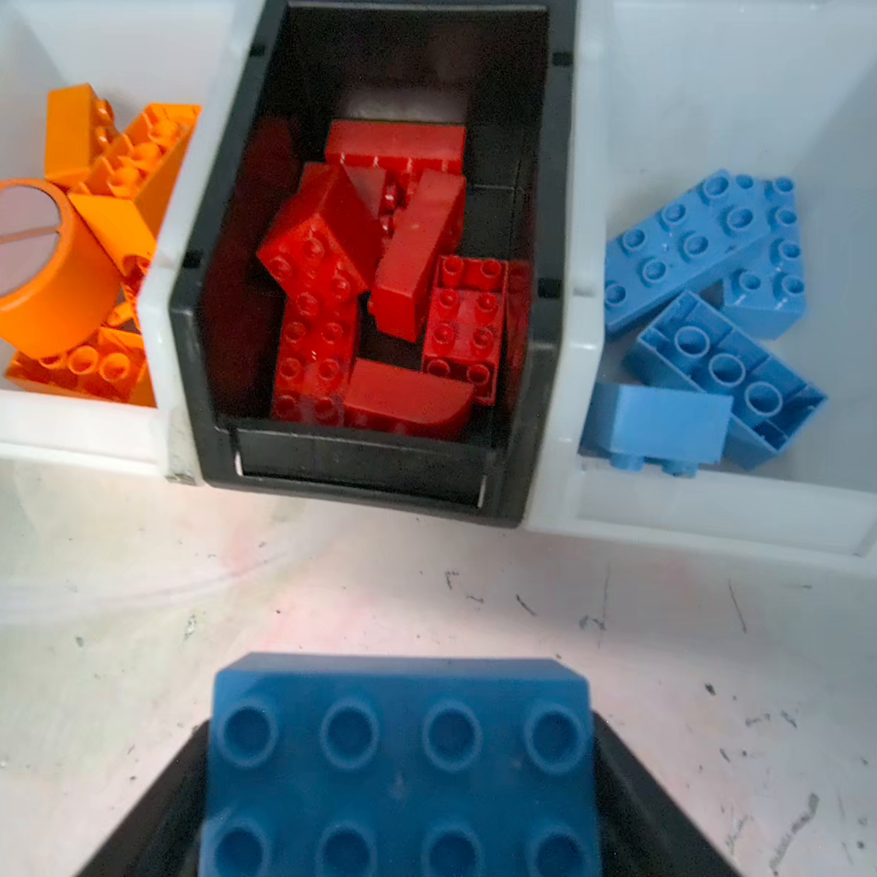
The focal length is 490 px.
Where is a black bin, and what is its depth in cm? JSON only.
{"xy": [465, 62], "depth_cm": 20.3}
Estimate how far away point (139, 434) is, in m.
0.186
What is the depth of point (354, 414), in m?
0.192
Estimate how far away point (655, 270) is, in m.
0.201
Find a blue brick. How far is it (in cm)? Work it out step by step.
Position in the image: (388, 765)
Endpoints: (207, 765), (593, 765)
Apparent span = 593 - 207 = 386 px
Real span ≈ 5.7 cm
Depth = focal length × real span / apparent span = 490 × 5.7 / 386 = 7.2 cm
